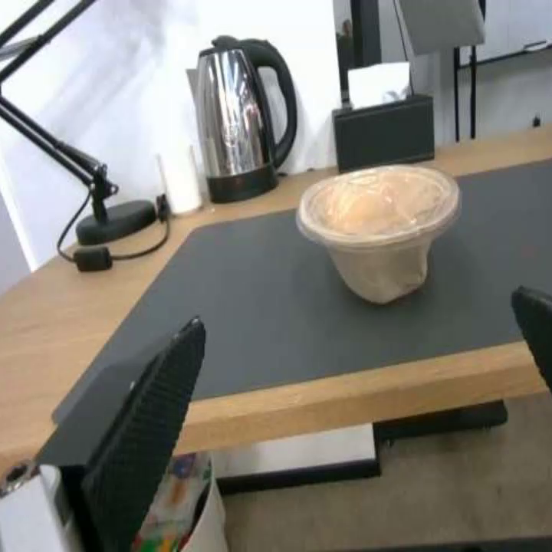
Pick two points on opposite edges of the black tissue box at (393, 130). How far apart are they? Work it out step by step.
True size ≈ 19.7 cm
Edges: (335, 139), (433, 125)
Size in pixels = √((433 − 335)² + (139 − 125)²) = 99 px
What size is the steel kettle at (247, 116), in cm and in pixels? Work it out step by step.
True size ≈ 19.8 cm
Edges: (197, 121), (296, 112)
Size in pixels = √((296 − 197)² + (121 − 112)²) = 99 px
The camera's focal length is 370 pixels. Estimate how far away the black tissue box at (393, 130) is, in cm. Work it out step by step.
Depth = focal length × true size / size in pixels = 370 × 19.7 / 99 = 73.6 cm
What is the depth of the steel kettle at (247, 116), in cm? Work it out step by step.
Depth = focal length × true size / size in pixels = 370 × 19.8 / 99 = 74.0 cm
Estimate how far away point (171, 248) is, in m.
0.58
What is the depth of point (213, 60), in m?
0.68
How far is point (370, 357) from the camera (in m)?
0.28
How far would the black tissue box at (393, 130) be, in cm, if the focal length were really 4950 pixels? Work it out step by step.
Depth = focal length × true size / size in pixels = 4950 × 19.7 / 99 = 985.0 cm
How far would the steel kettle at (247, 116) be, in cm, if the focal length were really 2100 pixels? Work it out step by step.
Depth = focal length × true size / size in pixels = 2100 × 19.8 / 99 = 420.0 cm
